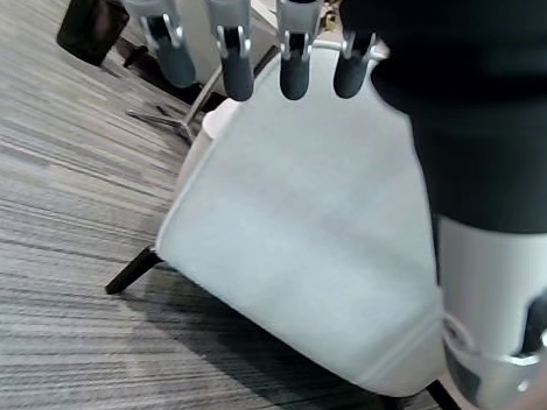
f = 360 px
<question>How much farther from the camera is point (302, 301) than point (390, 152)? Use mm. No need to be exact.</question>
<answer>That's about 73 mm.</answer>
<question>Tell me the distance between the camera and point (404, 161). Use mm. No need to be exact.</question>
<answer>It's about 432 mm away.</answer>
<question>I'd like the distance from the camera to point (344, 197). Use mm. No need to be exact.</question>
<answer>456 mm or so.</answer>
<question>What's the range from the camera to point (212, 162)? Use mm. No need to be exact.</question>
<answer>475 mm or so.</answer>
